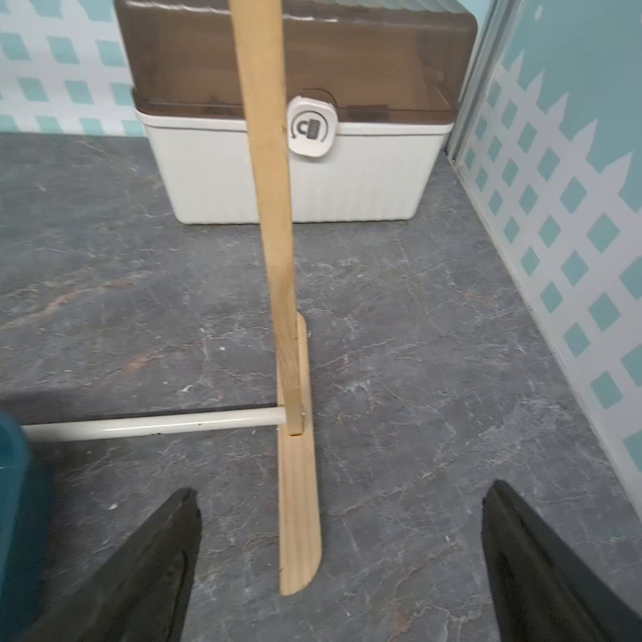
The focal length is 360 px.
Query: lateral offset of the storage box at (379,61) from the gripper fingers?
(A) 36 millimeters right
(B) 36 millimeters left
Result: A
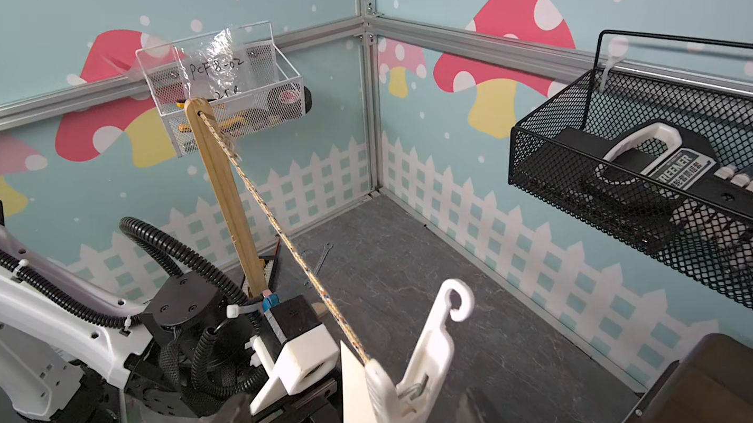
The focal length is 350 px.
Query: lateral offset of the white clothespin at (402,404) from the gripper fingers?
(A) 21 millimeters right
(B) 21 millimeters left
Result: A
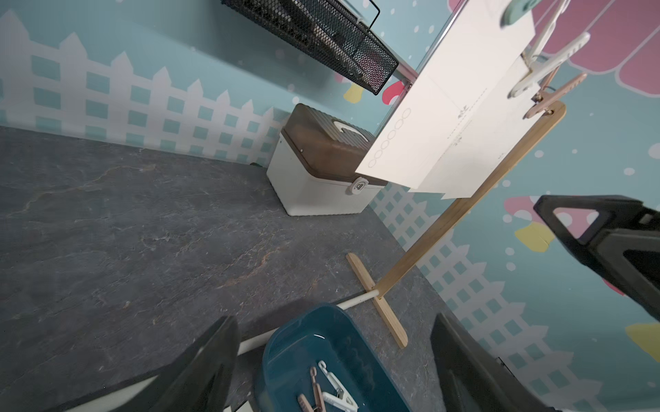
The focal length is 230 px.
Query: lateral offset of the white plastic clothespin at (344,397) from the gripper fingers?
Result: 17 millimeters right.
